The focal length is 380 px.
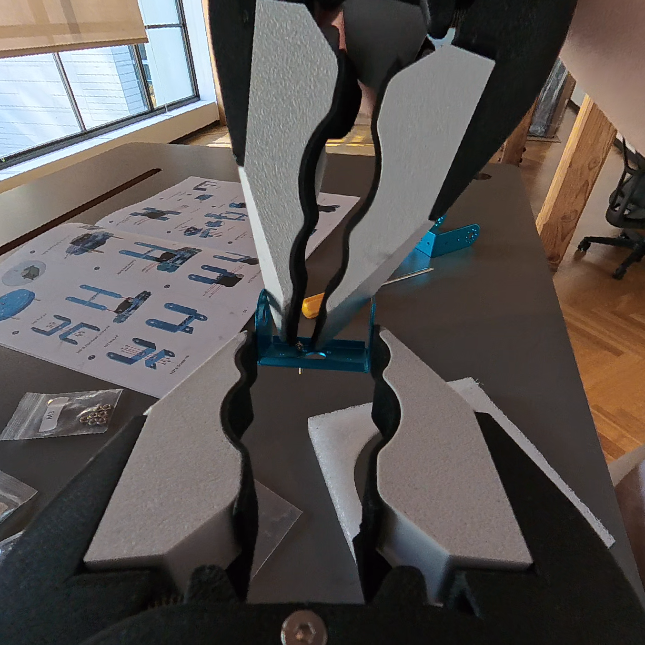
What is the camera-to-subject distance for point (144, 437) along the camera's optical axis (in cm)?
8.3

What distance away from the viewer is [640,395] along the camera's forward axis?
1.73 metres

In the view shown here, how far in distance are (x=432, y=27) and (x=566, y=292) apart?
2754mm

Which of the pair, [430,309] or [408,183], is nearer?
[408,183]

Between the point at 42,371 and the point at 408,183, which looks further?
the point at 42,371

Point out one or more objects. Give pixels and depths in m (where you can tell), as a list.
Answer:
- dark table [478,330]: 0.322 m
- blue metal U-shaped bracket [346,354]: 0.148 m
- small screw [299,345]: 0.151 m
- yellow-handled screwdriver [313,306]

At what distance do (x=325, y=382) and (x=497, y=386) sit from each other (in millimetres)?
122

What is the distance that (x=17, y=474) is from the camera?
0.21 metres

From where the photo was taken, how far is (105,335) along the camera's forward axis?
316mm

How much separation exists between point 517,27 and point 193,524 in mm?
135

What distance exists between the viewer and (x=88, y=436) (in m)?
0.23

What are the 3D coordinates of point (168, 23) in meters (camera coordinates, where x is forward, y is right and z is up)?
(5.437, -1.998, 3.780)

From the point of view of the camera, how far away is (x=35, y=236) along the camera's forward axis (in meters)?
0.48

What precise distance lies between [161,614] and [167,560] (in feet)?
0.04

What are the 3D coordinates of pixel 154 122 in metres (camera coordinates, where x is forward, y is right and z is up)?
(4.920, -2.034, 2.349)

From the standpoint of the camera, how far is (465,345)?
0.31 m

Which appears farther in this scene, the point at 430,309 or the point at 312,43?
the point at 430,309

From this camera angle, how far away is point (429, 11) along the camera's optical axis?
4.22 inches
